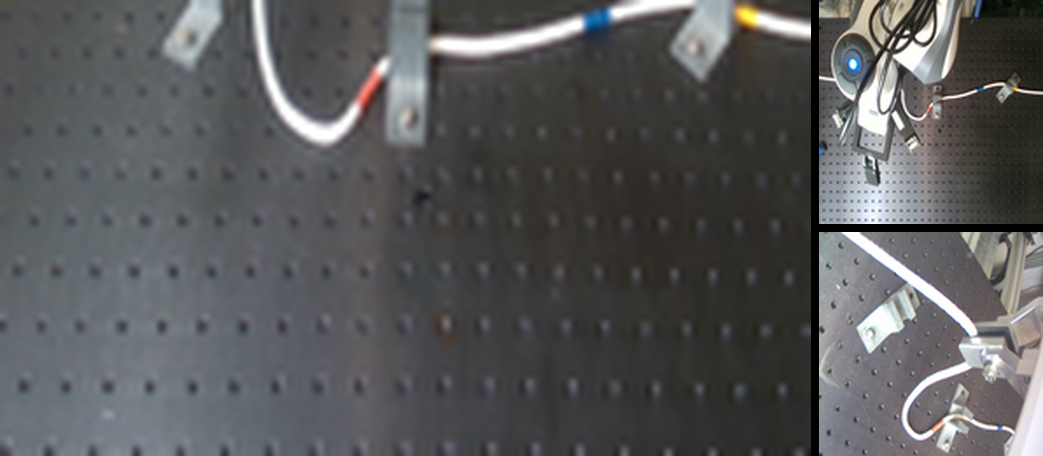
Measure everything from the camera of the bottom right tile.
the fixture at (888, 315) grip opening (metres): 0.037
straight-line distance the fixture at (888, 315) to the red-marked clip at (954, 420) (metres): 0.172
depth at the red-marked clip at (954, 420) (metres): 0.299
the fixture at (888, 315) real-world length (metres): 0.086
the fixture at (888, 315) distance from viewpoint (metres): 0.215
